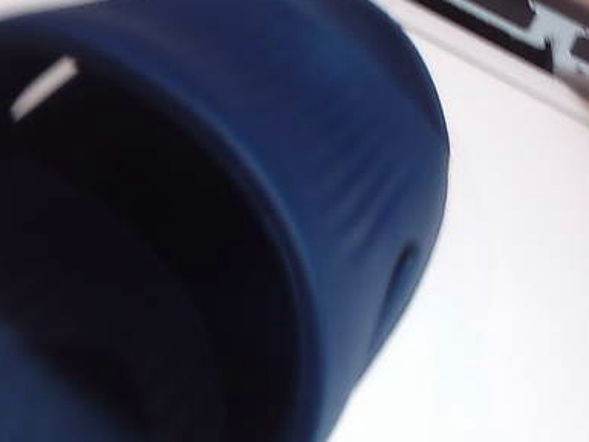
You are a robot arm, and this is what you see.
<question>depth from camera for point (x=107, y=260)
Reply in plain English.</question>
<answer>Roughly 16.4 centimetres.</answer>
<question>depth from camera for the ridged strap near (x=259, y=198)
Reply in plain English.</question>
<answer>Roughly 11.3 centimetres.</answer>
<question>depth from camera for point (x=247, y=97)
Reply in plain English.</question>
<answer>Roughly 13.5 centimetres.</answer>
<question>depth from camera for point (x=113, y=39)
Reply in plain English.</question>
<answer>Roughly 12.1 centimetres.</answer>
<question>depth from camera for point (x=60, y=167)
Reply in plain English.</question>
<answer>Roughly 17.1 centimetres.</answer>
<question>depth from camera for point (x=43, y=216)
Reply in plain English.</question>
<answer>Roughly 16.4 centimetres.</answer>
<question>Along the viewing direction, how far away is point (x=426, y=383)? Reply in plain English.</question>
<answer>The depth is 19.1 centimetres.</answer>
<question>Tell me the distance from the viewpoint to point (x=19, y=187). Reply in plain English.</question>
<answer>Looks like 16.4 centimetres.</answer>
